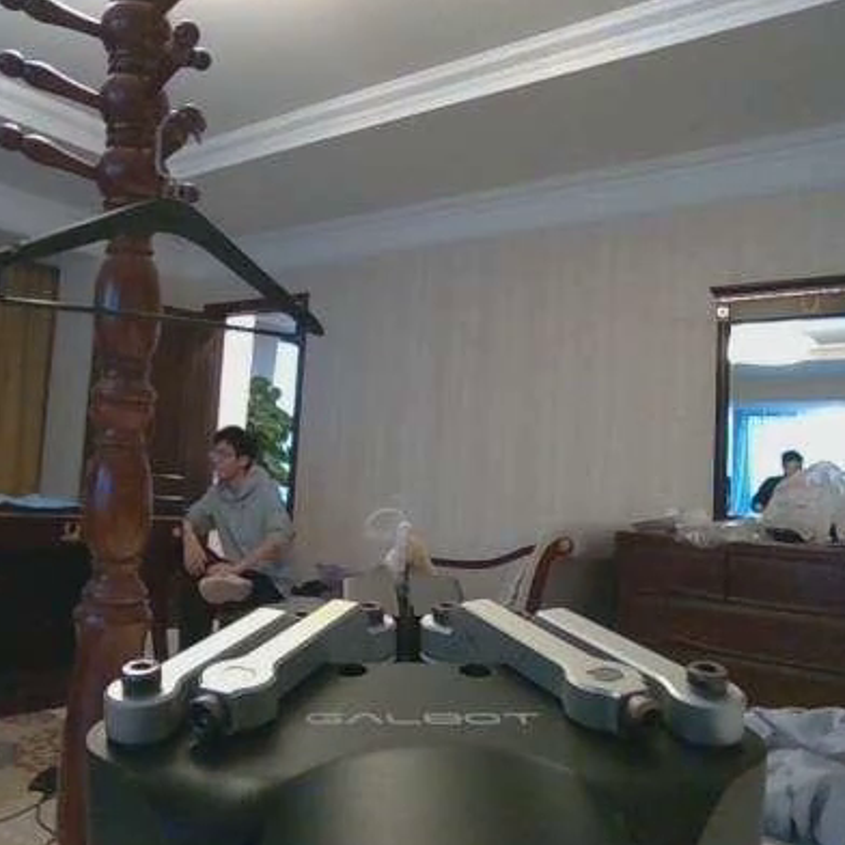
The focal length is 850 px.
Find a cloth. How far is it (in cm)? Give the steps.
Position in the image: (244, 514)
Opposite edges: (229, 560), (283, 506)
Size in pixels = sqrt((283 - 229)^2 + (560 - 506)^2) = 76 px
Physical size: about 36.0 cm
Depth = focal length * physical size / size in pixels = 850 * 36.0 / 76 = 402.6 cm
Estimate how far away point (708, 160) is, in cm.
360.3
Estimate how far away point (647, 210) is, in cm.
378.0
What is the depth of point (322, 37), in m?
3.074
